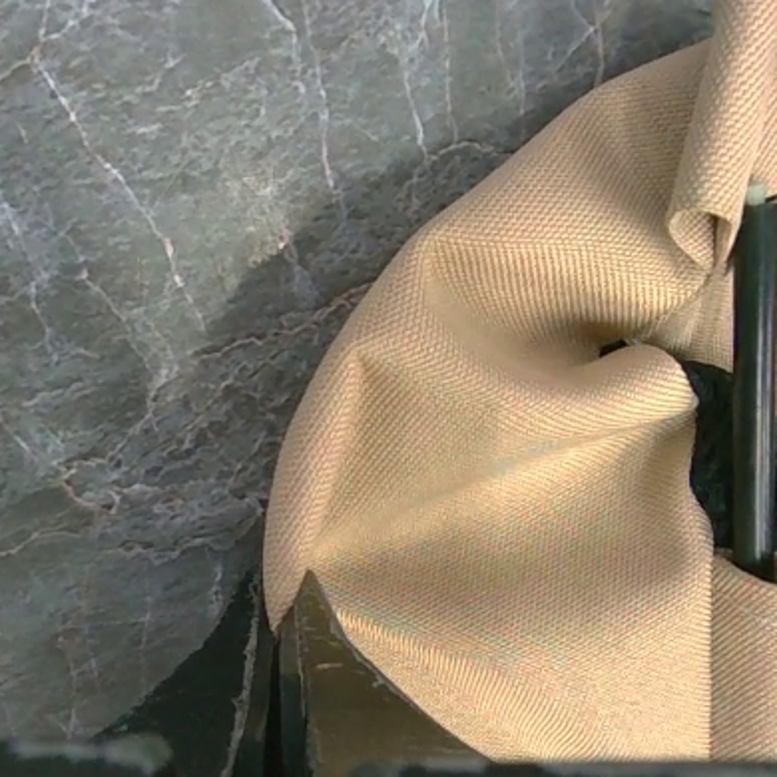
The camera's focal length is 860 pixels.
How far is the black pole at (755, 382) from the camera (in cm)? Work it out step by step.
Physical size ≈ 5.8 cm
Opposite edges: (752, 572), (759, 186)
Apparent size = sqrt((759 - 752)^2 + (572 - 186)^2) = 386 px
Distance = focal length * physical size / apparent size = 860 * 5.8 / 386 = 12.9 cm
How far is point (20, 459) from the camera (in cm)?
13.0
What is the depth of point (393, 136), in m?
0.13
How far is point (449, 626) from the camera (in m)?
0.14
